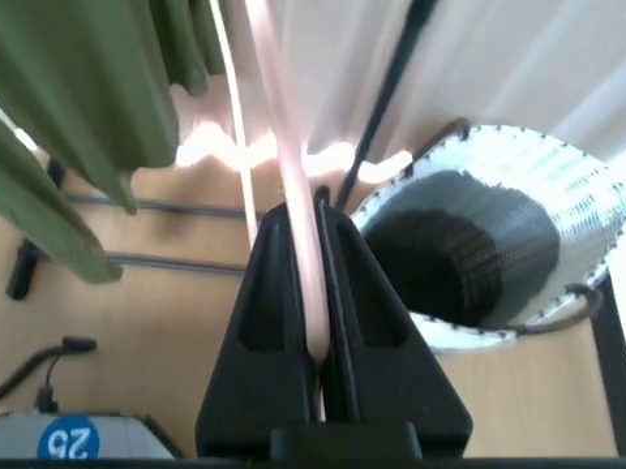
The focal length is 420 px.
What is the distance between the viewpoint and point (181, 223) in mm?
999

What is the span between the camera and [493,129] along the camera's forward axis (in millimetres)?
787

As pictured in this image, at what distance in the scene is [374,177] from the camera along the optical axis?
1204 mm

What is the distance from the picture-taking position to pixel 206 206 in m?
1.016

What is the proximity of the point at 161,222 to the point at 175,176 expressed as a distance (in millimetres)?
124

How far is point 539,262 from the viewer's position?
86.9cm

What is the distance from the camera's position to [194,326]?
958mm

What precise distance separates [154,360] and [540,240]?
0.846 m

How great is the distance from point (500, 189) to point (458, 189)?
0.079 meters

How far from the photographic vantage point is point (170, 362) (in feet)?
3.084

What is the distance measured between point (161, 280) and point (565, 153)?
2.785 ft

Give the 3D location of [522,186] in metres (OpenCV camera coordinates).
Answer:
(0.395, -0.091, 0.855)

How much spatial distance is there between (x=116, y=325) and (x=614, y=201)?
0.998m

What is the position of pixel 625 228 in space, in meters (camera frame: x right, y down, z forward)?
(0.489, -0.009, 0.720)

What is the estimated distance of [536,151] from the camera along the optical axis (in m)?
0.788

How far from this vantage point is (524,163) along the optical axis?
81.6 cm

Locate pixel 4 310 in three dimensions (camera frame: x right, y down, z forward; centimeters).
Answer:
(-70.6, 17.5, 90.6)

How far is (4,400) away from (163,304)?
0.393 metres
